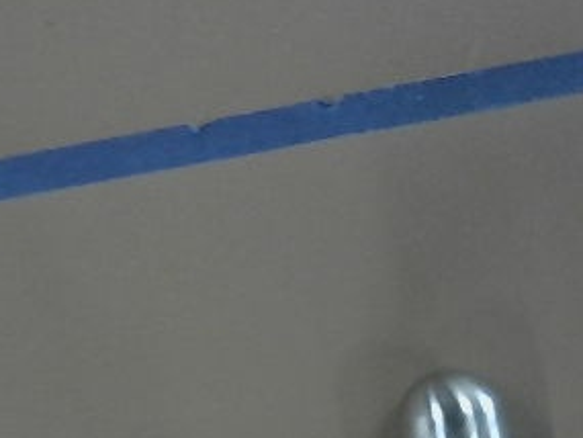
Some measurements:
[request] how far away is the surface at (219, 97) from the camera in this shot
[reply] roughly 0.227 m
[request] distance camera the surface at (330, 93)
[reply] roughly 0.228 m
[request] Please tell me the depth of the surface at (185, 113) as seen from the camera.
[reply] roughly 0.226 m
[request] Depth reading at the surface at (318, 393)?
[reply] roughly 0.221 m
